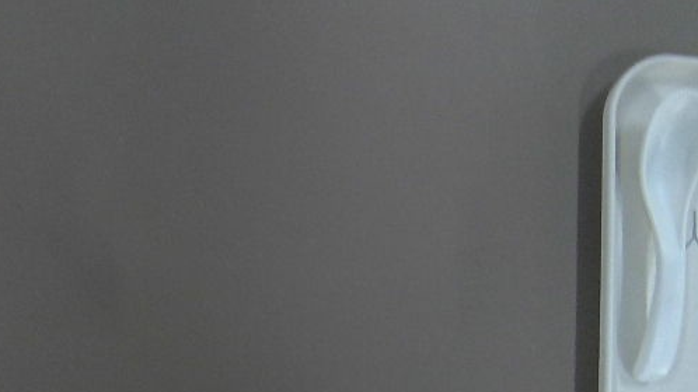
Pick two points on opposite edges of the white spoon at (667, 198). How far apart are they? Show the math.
Actual size ≈ 14.4 cm
Edge pixels: (641, 381), (683, 91)
Size in pixels = √((683 - 641)² + (381 - 91)²) = 293 px
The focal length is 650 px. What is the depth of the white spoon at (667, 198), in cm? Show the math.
Distance from the camera = focal length · actual size / size in pixels = 650 · 14.4 / 293 = 31.9 cm
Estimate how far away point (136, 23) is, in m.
0.29
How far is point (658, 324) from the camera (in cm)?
32.0
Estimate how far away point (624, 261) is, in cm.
33.4
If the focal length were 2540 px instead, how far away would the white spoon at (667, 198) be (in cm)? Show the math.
Distance from the camera = focal length · actual size / size in pixels = 2540 · 14.4 / 293 = 124.8 cm
